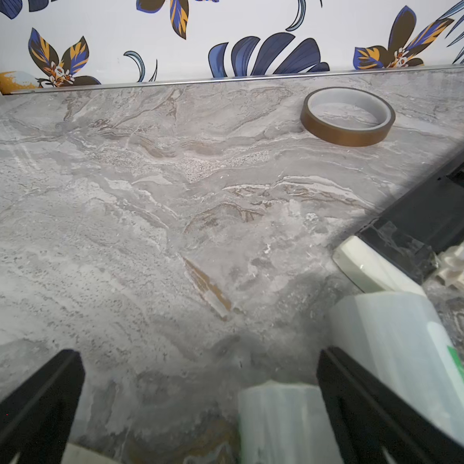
Query: Where does the green label at (x=452, y=352) sit, left or right, with respect to the gripper?
Result: right
Query: Where along the depth axis is the green label at (x=452, y=352), counting from the camera, in millimetres? A rough figure will do. Digits only.
Result: 103
